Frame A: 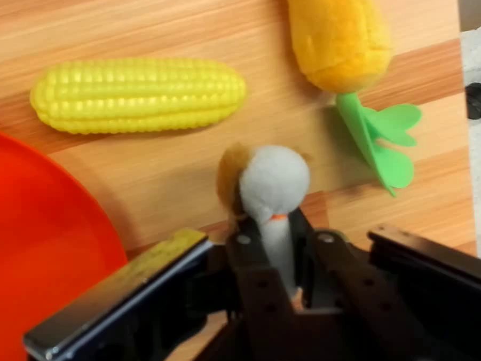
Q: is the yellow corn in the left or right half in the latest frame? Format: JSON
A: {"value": "left"}
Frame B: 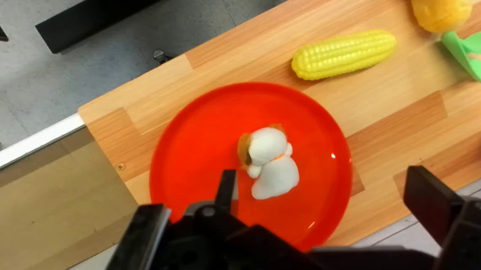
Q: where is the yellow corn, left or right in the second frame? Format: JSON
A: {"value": "right"}
